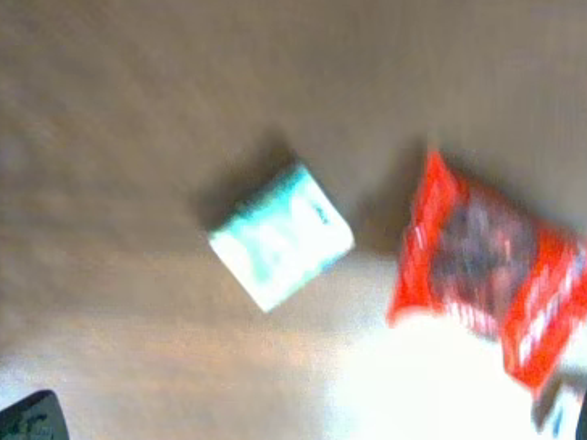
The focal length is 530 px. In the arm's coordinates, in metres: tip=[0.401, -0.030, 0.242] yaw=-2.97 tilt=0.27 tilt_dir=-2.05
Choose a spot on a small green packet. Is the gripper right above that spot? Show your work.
Small green packet: at (283, 239)
Where the gripper would land: (260, 198)
Gap right in the image ≈ 0.013 m
Gap up in the image ≈ -0.024 m
Image right, in the arm's axes = (cos(yaw), sin(yaw)) = (cos(-2.97), sin(-2.97)) = (-0.985, -0.171)
Image up, in the arm's axes = (-sin(yaw), cos(yaw)) = (0.171, -0.985)
Move = gap right × image right + gap up × image up = 0.013 × (-0.985, -0.171) + (-0.024) × (0.171, -0.985) = (-0.017, 0.021) m
New position = tip + move = (0.401, -0.030) + (-0.017, 0.021) = (0.384, -0.009) m
Length of the move = √((-0.017)² + 0.021²) = 0.027 m
Lined up (within 0.02 m)? 0.027 ≥ 0.02, so no
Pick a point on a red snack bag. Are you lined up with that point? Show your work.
Red snack bag: at (497, 271)
Where the gripper would land: (260, 198)
Gap right in the image ≈ 0.152 m
Gap up in the image ≈ -0.049 m
Image right, in the arm's axes = (cos(yaw), sin(yaw)) = (cos(-2.97), sin(-2.97)) = (-0.985, -0.171)
Image up, in the arm's axes = (-sin(yaw), cos(yaw)) = (0.171, -0.985)
Move = gap right × image right + gap up × image up = 0.152 × (-0.985, -0.171) + (-0.049) × (0.171, -0.985) = (-0.158, 0.022) m
New position = tip + move = (0.401, -0.030) + (-0.158, 0.022) = (0.243, -0.008) m
Length of the move = √((-0.158)² + 0.022²) = 0.160 m
Lined up (within 0.02 m)? 0.160 ≥ 0.02, so no
